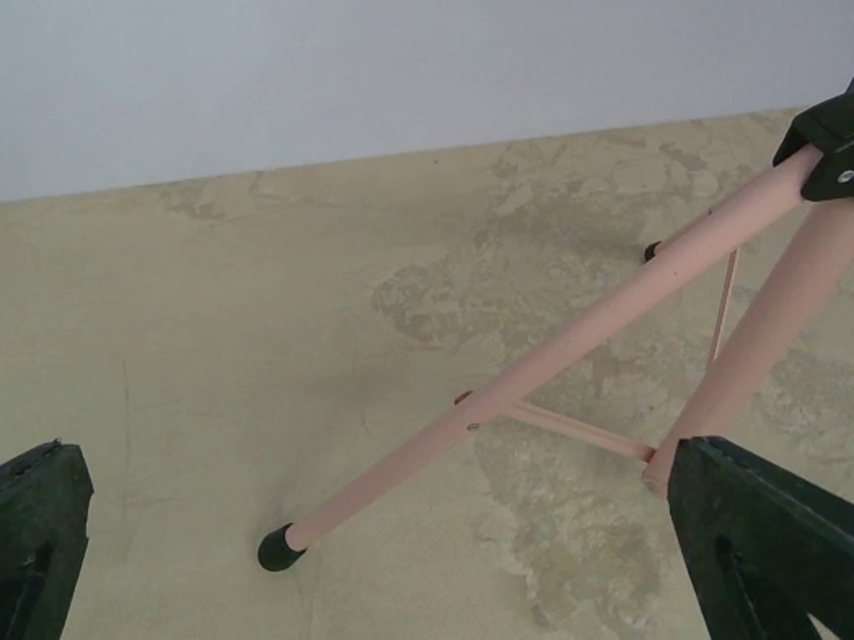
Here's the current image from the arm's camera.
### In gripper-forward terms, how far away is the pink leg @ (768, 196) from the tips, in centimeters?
10.6 centimeters

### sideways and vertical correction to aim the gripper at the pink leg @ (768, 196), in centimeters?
11.6 centimeters to the right / 0.6 centimeters up

